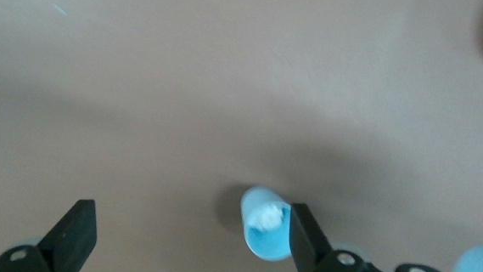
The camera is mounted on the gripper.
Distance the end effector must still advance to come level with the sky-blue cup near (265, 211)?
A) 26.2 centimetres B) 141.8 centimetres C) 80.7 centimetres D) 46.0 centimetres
A
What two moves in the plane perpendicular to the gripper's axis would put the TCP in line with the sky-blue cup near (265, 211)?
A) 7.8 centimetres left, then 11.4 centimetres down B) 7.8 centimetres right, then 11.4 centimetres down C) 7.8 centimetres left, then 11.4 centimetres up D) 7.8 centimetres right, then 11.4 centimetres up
B
